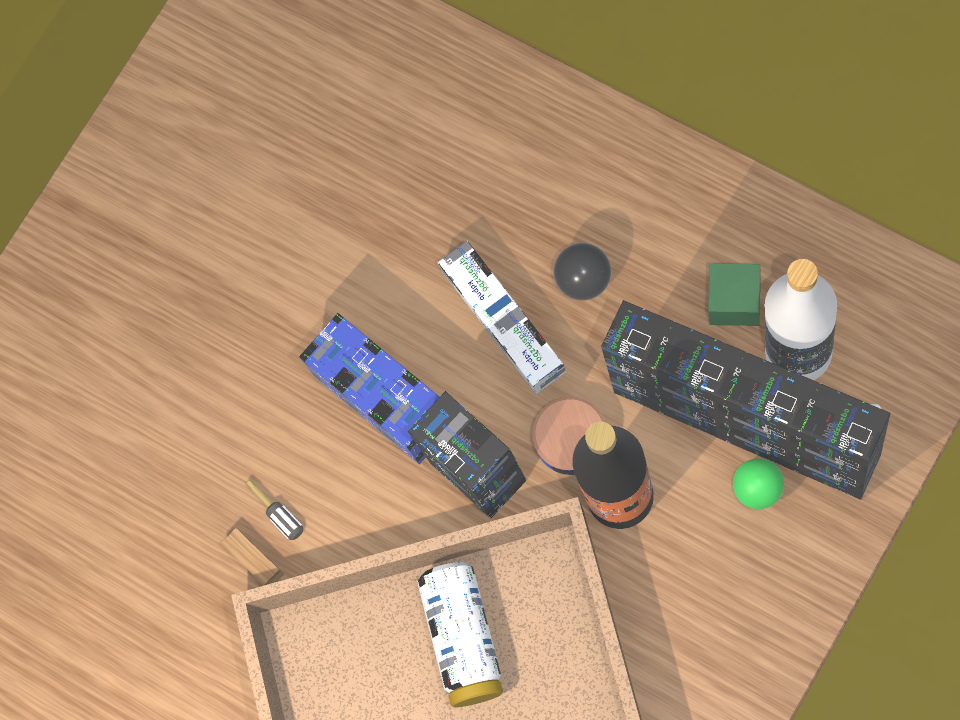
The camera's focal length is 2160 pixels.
Camera distance of the box at <369, 382>? I need it in centimeters.
Answer: 242 cm
How far away from the viewer does the spot at pixel <557, 262> sit? I need it in centimeters.
Answer: 247 cm
How far does the camera sit from the can at <563, 431>? I need it in centimeters.
Answer: 244 cm
